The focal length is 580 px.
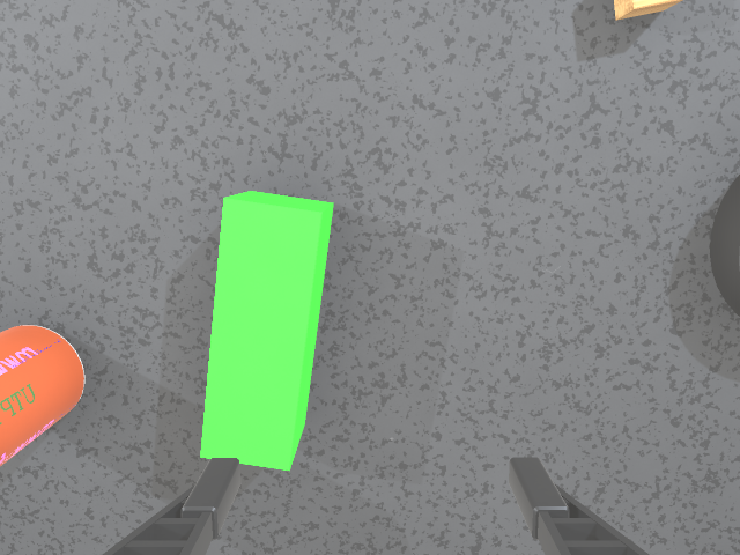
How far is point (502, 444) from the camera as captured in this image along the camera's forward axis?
305 millimetres

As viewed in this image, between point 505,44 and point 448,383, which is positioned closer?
point 505,44

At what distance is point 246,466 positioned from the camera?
31.3 centimetres

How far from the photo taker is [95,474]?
0.317 m

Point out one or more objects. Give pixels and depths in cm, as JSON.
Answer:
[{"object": "block", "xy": [264, 326], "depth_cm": 24.6}]

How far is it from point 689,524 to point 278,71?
31.7cm

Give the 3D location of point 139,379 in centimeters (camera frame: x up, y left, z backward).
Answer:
(-5.4, 12.2, -30.5)

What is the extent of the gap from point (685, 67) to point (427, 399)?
19.9 centimetres

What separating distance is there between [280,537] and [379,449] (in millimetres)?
78

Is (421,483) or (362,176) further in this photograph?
(421,483)

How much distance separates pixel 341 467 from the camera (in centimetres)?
31.1

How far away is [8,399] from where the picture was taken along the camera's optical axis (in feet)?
0.802

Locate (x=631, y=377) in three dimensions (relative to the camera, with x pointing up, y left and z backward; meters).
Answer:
(-0.051, -0.134, -0.294)

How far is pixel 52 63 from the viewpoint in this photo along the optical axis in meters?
0.273

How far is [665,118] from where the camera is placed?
0.268 m

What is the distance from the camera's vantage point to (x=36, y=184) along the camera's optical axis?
285 millimetres

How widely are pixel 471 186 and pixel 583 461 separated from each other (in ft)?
0.516
